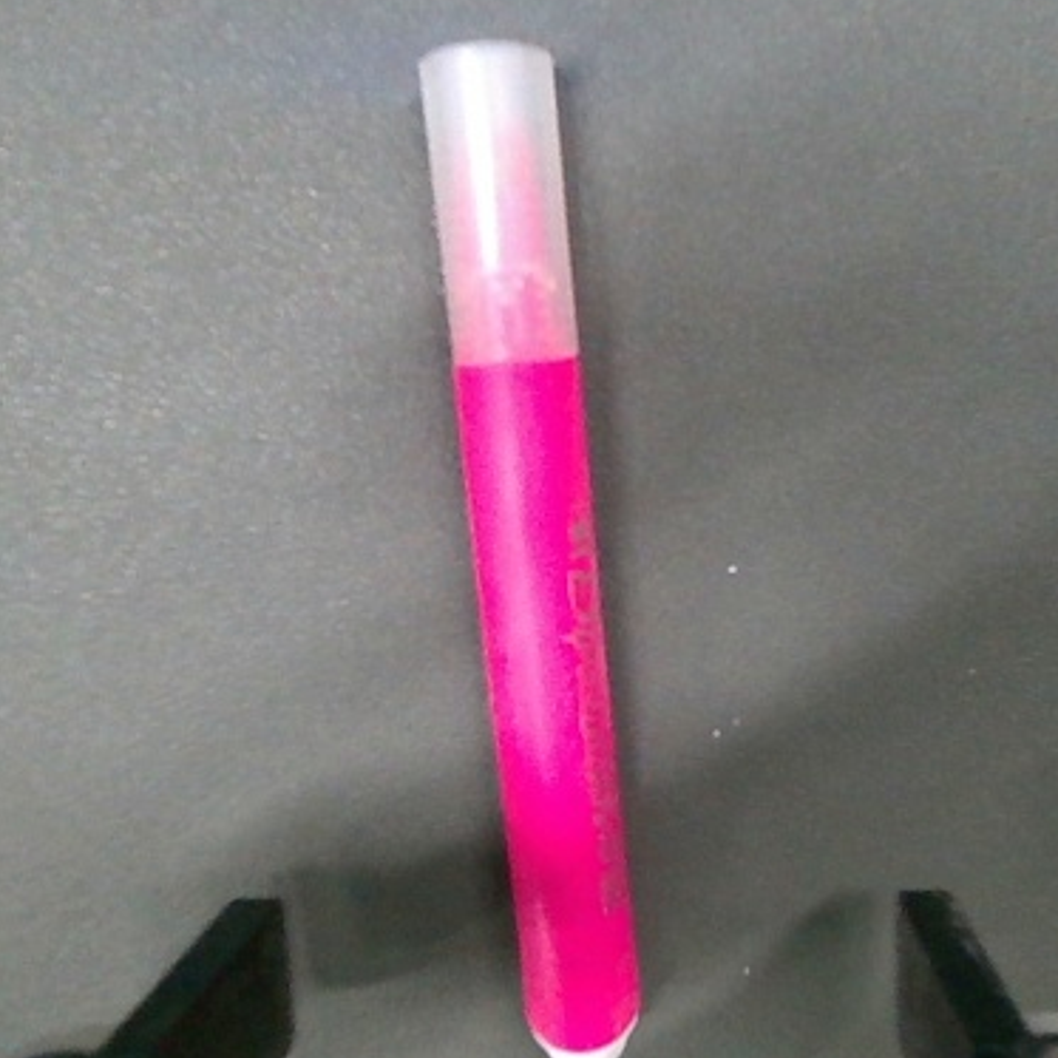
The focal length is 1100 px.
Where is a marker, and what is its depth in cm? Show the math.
Position in the image: (492, 92)
Edge pixels: (476, 564), (594, 551)
Apparent size = sqrt((594 - 476)^2 + (564 - 551)^2) = 119 px
Actual size: about 1.5 cm
Depth = focal length * actual size / apparent size = 1100 * 1.5 / 119 = 13.9 cm
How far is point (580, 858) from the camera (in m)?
0.146
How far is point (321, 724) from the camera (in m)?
0.151
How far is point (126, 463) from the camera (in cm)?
14.1
